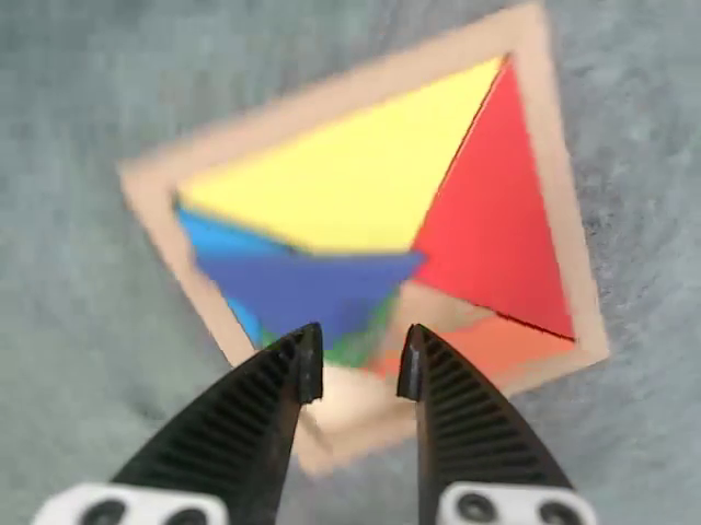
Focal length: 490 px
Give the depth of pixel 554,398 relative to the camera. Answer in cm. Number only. 19.9
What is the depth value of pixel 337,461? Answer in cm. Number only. 18.8
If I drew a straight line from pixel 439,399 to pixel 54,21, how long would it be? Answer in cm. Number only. 13.6
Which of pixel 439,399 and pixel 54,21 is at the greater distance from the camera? pixel 54,21
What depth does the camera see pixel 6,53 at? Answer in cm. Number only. 13.1
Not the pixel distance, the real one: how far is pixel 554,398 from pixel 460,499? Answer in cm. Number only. 14.1
